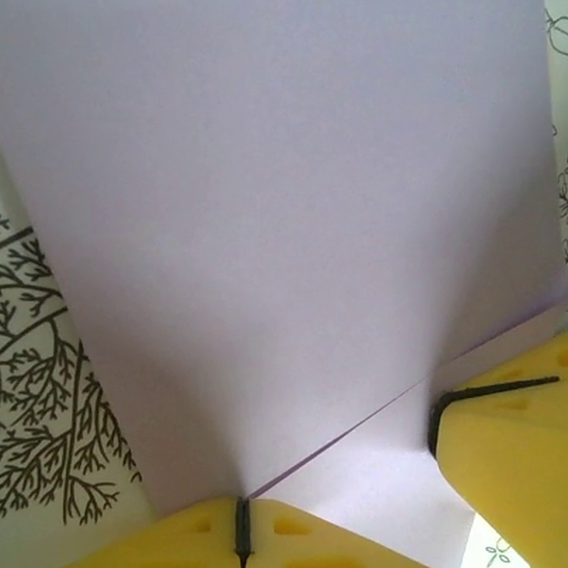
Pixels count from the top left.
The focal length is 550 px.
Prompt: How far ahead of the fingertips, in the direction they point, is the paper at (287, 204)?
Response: 0.015 m.

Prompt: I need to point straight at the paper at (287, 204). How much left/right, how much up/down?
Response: Right: 0.007 m, up: 0.052 m.

